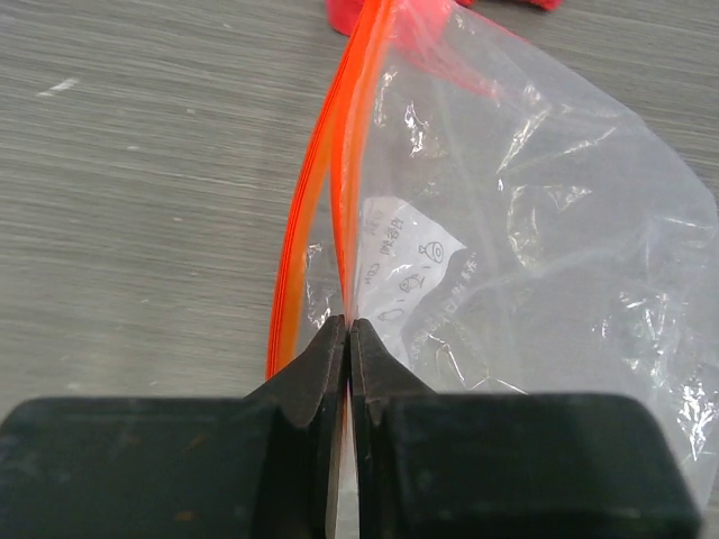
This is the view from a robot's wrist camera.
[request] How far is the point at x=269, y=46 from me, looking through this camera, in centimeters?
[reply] Close to 28.8 cm.
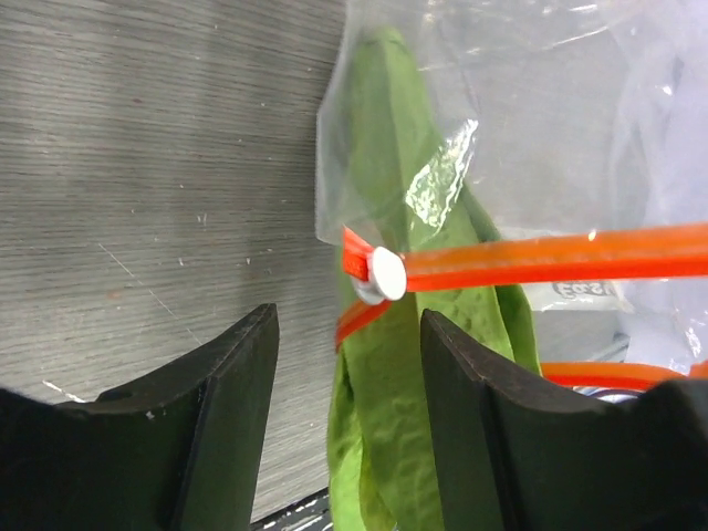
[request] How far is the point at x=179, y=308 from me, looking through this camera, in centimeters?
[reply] Close to 20.9 cm.
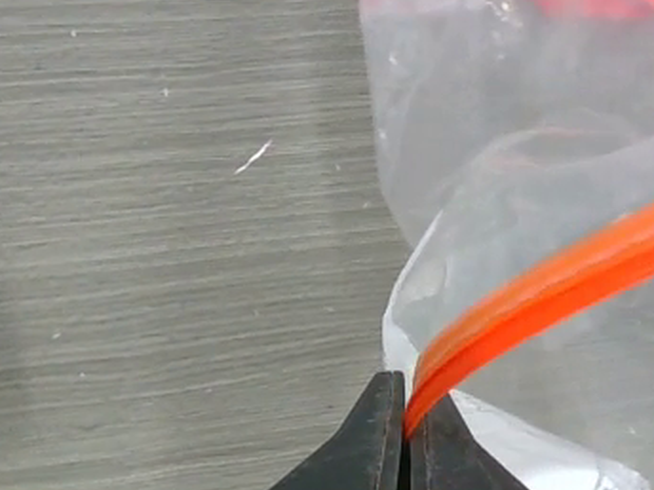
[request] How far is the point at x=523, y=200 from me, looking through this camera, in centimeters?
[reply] Close to 38.8 cm.
